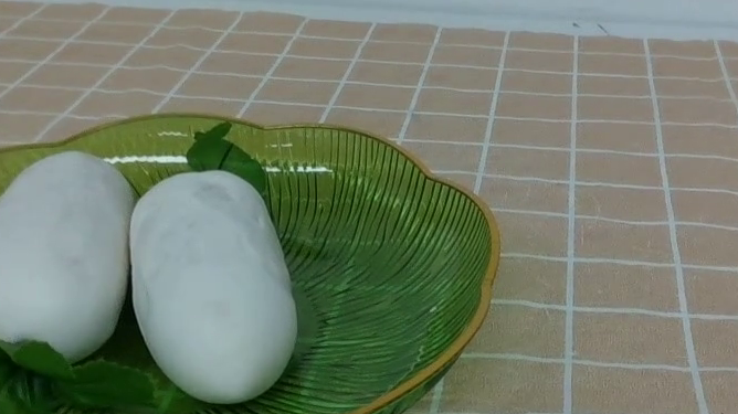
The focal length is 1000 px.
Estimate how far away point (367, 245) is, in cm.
42.8
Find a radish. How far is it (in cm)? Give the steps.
Position in the image: (210, 279)
Endpoints: (134, 303), (287, 272)
Apparent size = sqrt((287 - 134)**2 + (303 - 272)**2) = 156 px
Actual size ~ 5.2 cm
Depth = focal length * actual size / apparent size = 1000 * 5.2 / 156 = 33.3 cm
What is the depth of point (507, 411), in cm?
35.1
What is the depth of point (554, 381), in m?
0.367
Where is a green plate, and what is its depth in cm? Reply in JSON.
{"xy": [387, 230], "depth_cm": 42.9}
